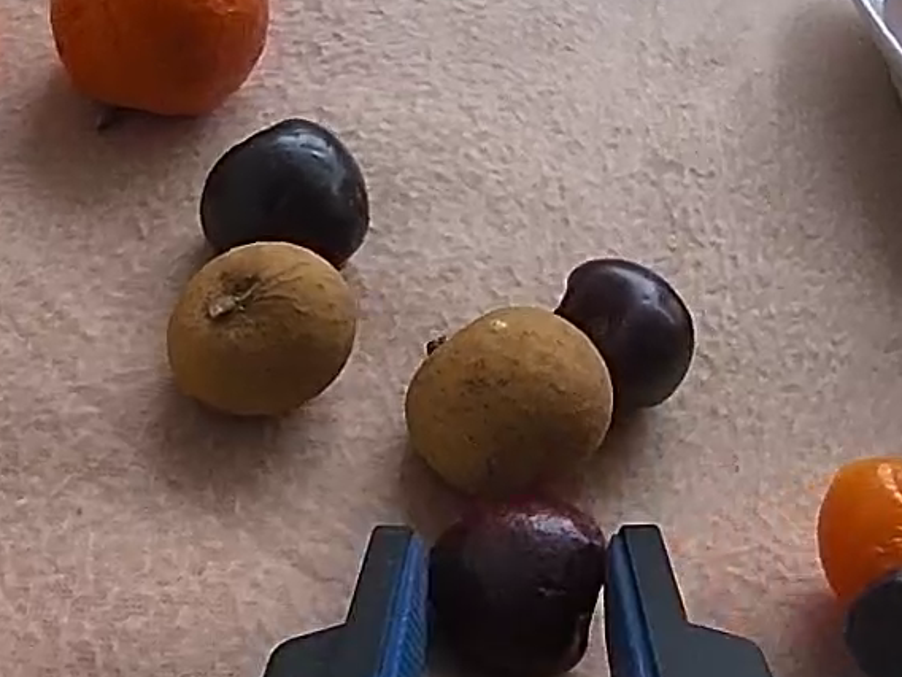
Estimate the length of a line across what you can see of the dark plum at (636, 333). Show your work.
True size ≈ 2.4 cm
Endpoints: (592, 261), (672, 393)
Size in pixels = √((672 − 592)² + (393 − 261)²) = 154 px
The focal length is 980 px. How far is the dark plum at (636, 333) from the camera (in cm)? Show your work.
Depth = focal length × true size / size in pixels = 980 × 2.4 / 154 = 15.3 cm
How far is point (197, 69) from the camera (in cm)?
15.9
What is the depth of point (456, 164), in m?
0.186
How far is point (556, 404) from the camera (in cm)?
13.3
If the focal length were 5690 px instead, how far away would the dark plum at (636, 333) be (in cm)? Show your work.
Depth = focal length × true size / size in pixels = 5690 × 2.4 / 154 = 88.7 cm
